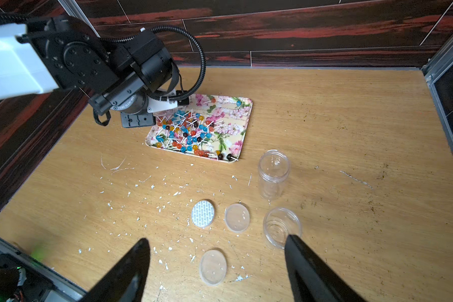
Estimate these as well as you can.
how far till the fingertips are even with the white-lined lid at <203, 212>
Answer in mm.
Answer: Looks like 221 millimetres.
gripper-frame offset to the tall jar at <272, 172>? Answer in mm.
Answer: Measured from the fingertips in the gripper's frame, the tall jar at <272, 172> lies 100 millimetres to the right, 78 millimetres down and 187 millimetres forward.
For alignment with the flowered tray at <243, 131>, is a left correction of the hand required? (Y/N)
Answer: N.
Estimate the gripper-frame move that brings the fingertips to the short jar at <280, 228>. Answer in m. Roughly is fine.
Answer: The TCP reaches the short jar at <280, 228> after a tool-frame translation of 0.13 metres to the right, 0.20 metres down and 0.18 metres forward.
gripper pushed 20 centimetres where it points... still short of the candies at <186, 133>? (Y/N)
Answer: Y.
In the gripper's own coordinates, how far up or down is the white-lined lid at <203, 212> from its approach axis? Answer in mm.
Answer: It's 203 millimetres down in the gripper's frame.
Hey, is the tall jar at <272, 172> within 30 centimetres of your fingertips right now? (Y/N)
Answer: Y.
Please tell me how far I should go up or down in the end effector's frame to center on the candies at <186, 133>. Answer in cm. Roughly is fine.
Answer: In the gripper's own frame, the vertical correction needed to align with the candies at <186, 133> is 10 centimetres down.
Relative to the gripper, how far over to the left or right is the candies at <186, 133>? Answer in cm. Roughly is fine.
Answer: Around 9 centimetres to the left.
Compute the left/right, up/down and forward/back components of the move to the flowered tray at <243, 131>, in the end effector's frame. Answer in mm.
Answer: You'd move 77 millimetres to the right, 80 millimetres down and 382 millimetres forward.
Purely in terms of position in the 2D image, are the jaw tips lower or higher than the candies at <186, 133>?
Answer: In the 2D image, the jaw tips appear lower than the candies at <186, 133>.
